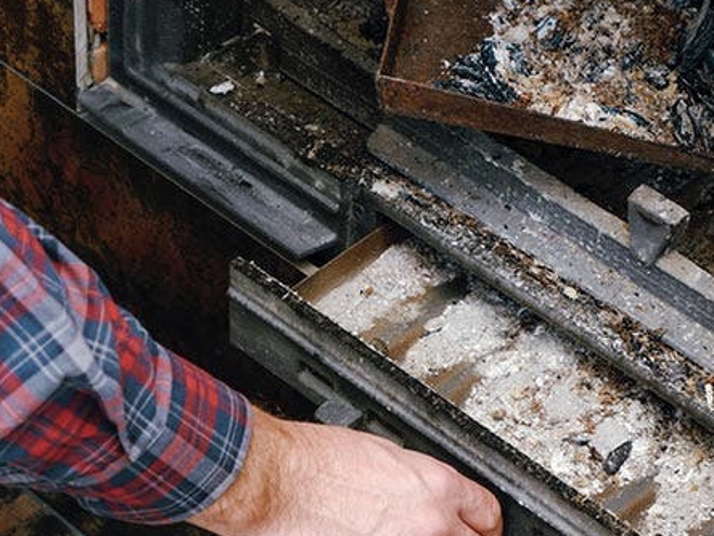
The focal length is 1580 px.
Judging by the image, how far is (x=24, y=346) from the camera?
161 centimetres

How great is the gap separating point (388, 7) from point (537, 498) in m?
0.79

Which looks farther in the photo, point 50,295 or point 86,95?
point 86,95

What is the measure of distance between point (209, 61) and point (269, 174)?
0.27 metres

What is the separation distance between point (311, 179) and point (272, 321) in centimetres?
40

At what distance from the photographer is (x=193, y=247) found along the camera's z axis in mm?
2688

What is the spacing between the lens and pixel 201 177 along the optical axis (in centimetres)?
255

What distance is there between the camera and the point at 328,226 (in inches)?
95.9

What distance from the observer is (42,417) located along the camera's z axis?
1.66 m

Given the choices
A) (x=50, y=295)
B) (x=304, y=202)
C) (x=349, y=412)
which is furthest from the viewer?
(x=304, y=202)

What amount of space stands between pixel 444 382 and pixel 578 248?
0.87ft

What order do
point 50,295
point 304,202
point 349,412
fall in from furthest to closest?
point 304,202
point 349,412
point 50,295

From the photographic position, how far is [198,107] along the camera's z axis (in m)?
2.59

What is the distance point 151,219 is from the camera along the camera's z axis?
2.76 m

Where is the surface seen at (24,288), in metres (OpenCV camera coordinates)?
(-0.33, 0.02, 1.61)

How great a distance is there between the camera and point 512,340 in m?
2.18

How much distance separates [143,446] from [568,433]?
23.5 inches

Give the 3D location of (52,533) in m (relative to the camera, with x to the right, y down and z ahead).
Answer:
(-0.65, 0.56, 3.39)

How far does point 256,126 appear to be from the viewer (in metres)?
2.53

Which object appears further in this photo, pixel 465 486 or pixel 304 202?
pixel 304 202

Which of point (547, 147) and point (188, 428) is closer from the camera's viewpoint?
point (188, 428)

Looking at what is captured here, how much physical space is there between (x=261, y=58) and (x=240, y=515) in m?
1.02

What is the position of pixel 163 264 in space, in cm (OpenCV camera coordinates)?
(-34, -1, 282)
